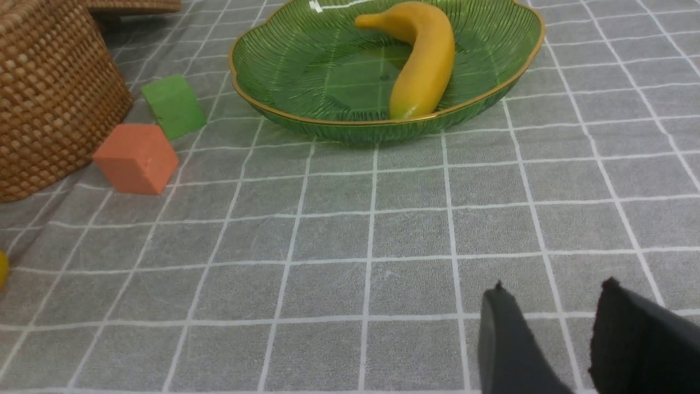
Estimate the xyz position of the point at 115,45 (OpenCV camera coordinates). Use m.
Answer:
(-0.277, -0.182, 0.563)

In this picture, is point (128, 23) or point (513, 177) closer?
point (513, 177)

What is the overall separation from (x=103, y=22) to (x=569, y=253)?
1.985 feet

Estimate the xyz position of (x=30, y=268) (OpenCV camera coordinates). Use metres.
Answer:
(-0.213, 0.040, 0.321)

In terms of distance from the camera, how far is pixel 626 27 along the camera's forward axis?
440mm

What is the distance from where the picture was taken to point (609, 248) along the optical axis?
27.1 cm

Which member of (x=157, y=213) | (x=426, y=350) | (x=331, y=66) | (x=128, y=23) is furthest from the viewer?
(x=128, y=23)

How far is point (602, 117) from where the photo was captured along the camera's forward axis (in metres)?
0.35

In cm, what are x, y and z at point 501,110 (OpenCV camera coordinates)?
(10.7, -7.2, 37.6)

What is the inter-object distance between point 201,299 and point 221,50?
1.049 feet

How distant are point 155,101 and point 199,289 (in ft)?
0.58

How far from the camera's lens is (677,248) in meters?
0.27

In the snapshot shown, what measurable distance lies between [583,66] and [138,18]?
0.51 m

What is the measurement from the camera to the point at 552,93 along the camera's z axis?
0.38 m

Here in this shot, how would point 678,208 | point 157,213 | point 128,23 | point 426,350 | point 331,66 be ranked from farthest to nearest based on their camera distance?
point 128,23, point 331,66, point 157,213, point 678,208, point 426,350

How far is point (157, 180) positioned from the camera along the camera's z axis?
35.6 centimetres

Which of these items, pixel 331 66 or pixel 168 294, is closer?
pixel 168 294

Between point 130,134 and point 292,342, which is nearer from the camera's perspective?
point 292,342

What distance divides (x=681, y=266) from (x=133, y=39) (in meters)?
0.57

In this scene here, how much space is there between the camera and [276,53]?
0.46 metres

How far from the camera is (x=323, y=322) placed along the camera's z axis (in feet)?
0.86

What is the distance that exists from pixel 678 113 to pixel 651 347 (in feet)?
1.03

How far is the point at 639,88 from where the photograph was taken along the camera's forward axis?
371 millimetres
